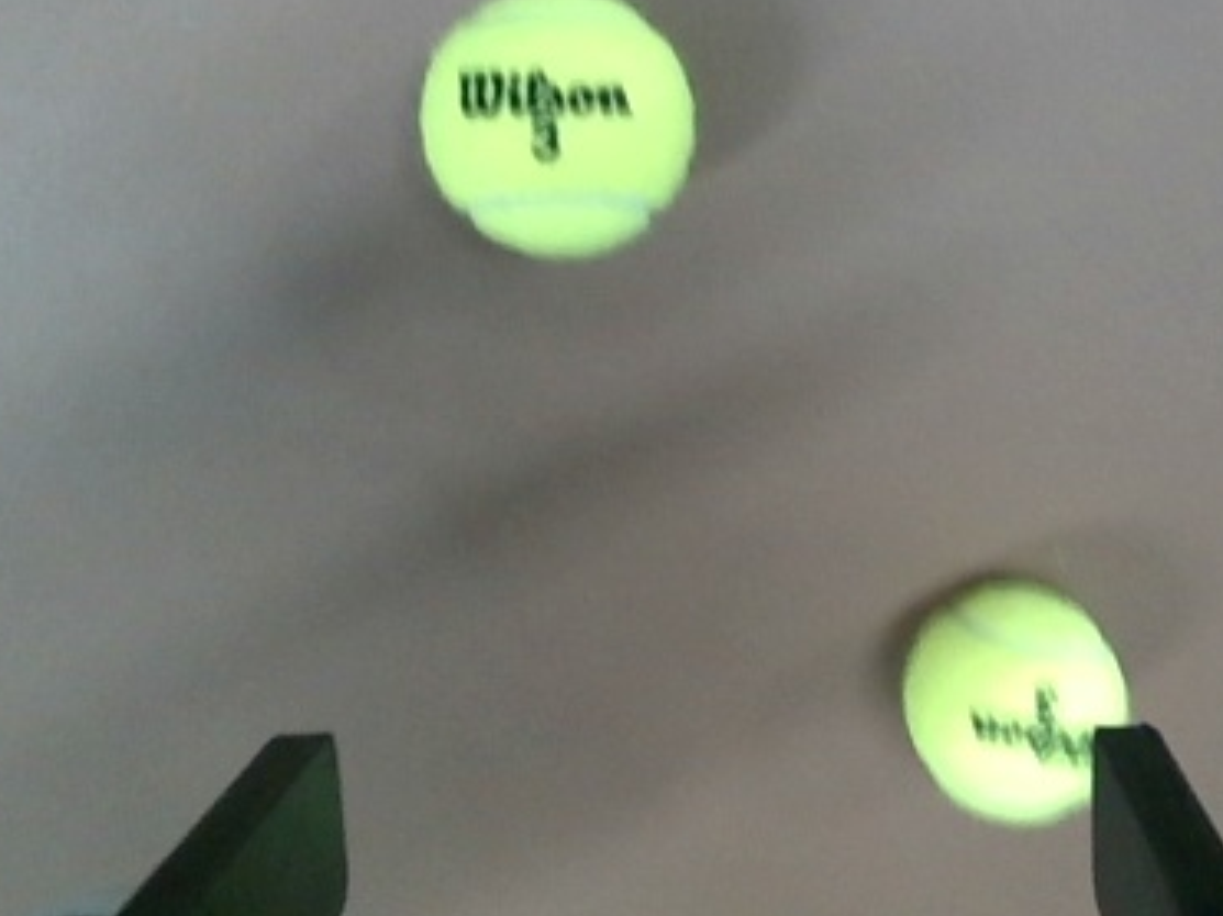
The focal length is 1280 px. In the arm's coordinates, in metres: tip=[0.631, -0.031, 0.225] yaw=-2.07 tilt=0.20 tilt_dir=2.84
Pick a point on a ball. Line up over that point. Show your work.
Ball: at (555, 100)
Going straight down, the gripper lands at: (725, 251)
Error right in the image ≈ -0.039 m
Error up in the image ≈ 0.056 m
Image right, in the arm's axes = (cos(yaw), sin(yaw)) = (cos(-2.07), sin(-2.07)) = (-0.479, -0.878)
Image up, in the arm's axes = (-sin(yaw), cos(yaw)) = (0.878, -0.479)
Move = error right × image right + error up × image up = -0.039 × (-0.479, -0.878) + 0.056 × (0.878, -0.479) = (0.068, 0.007) m
Goal = tip + move = (0.631, -0.031) + (0.068, 0.007) = (0.699, -0.024) m
Distance to move = √(0.068² + 0.007²) = 0.068 m
Lined up before moving (within 0.02 m)? 0.068 ≥ 0.02, so no
